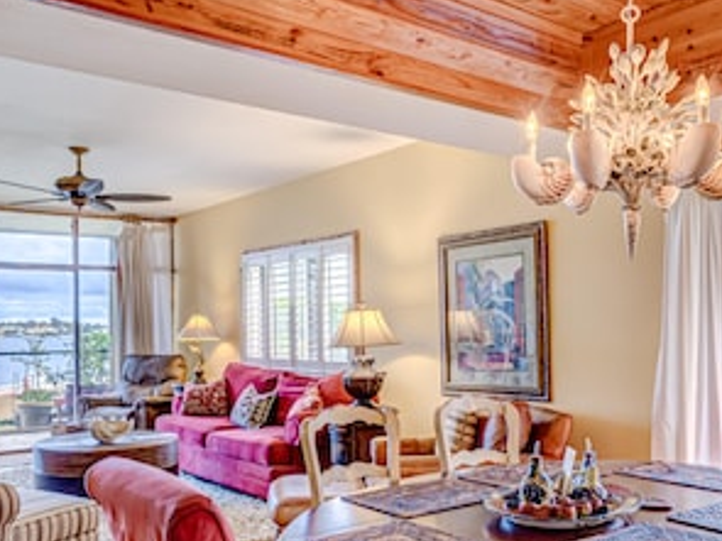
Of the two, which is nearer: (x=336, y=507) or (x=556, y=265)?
(x=336, y=507)

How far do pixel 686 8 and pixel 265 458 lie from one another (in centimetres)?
400

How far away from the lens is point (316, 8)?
9.33 ft

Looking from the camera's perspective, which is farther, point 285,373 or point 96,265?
point 96,265

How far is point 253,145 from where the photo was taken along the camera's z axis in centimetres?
590

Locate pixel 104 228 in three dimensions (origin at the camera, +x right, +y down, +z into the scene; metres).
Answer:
(-3.01, -0.48, 8.99)

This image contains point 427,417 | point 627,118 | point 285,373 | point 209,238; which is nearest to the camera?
point 627,118

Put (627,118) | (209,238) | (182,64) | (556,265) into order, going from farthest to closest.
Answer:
1. (209,238)
2. (556,265)
3. (182,64)
4. (627,118)

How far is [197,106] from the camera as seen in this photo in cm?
490

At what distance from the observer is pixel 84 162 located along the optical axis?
6.48 m

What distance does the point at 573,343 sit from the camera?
15.1 feet

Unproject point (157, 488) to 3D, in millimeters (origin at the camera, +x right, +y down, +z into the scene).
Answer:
(-385, 415, 1432)

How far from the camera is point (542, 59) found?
341 centimetres

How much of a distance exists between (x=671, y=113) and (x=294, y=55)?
1.36 meters

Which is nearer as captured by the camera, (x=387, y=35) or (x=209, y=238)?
(x=387, y=35)

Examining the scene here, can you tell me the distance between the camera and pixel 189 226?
9101mm

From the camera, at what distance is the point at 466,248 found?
17.3 feet

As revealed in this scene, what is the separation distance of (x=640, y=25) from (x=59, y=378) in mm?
7399

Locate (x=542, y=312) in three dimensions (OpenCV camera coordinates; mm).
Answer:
(1140, 266, 4720)

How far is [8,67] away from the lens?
4.11 meters

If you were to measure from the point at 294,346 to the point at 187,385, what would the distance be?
134 cm

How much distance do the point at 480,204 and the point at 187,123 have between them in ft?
6.90

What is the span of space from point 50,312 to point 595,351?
643 cm
